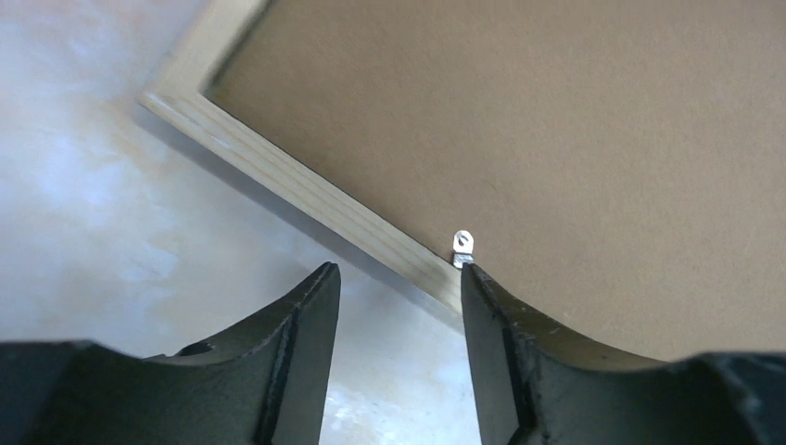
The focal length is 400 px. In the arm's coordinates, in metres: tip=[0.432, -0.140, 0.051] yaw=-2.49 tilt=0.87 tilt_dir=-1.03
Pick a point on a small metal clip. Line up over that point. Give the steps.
Small metal clip: at (462, 238)
Where the gripper would land: (396, 271)
Offset right in the picture: about 0.030 m
Offset up in the picture: about 0.013 m
Picture right, in the arm's axes = (cos(yaw), sin(yaw)) = (cos(-2.49), sin(-2.49)) = (-0.795, -0.606)
Picture up, in the arm's axes = (-sin(yaw), cos(yaw)) = (0.606, -0.795)
Move = offset right * picture right + offset up * picture up = 0.030 * (-0.795, -0.606) + 0.013 * (0.606, -0.795) = (-0.016, -0.029) m
Target = tip + move = (0.432, -0.140) + (-0.016, -0.029) = (0.416, -0.169) m
Length of the move = sqrt((-0.016)^2 + (-0.029)^2) = 0.033 m
Lined up already (within 0.02 m)? 0.033 >= 0.02, so no
